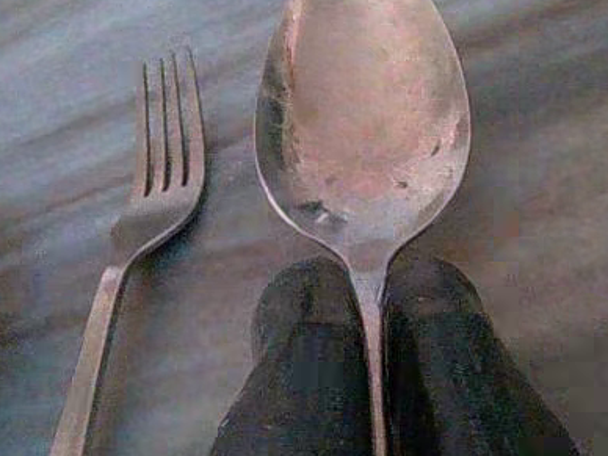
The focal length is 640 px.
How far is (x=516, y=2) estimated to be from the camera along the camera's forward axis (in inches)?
5.89

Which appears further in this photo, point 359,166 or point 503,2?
point 503,2

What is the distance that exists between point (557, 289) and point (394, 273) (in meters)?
0.026

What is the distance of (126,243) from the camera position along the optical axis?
147mm

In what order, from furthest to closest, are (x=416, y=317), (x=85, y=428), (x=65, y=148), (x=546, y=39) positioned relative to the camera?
(x=65, y=148)
(x=546, y=39)
(x=85, y=428)
(x=416, y=317)

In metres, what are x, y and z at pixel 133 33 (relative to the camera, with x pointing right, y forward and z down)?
(-0.061, 0.231, -0.070)

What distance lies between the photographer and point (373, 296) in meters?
0.101

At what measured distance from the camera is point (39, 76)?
24.4 centimetres

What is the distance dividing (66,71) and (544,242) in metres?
0.191

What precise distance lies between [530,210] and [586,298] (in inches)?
0.80

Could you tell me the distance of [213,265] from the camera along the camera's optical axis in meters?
0.135

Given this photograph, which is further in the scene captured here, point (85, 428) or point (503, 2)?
point (503, 2)

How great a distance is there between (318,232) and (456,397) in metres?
0.057

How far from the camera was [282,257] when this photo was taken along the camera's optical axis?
0.127 metres

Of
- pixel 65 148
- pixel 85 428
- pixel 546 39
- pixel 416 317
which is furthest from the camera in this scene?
pixel 65 148

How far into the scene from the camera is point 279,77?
0.418 feet

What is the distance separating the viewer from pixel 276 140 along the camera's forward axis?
0.128 m

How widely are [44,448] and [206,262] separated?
0.049 metres

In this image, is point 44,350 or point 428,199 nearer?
point 428,199

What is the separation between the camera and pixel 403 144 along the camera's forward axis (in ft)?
0.394

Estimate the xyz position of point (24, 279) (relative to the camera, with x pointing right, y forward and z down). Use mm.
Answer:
(-71, 161, 13)

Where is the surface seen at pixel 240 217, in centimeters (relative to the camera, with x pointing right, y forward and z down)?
(-1.4, 14.0, -0.2)

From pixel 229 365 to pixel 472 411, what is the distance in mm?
61
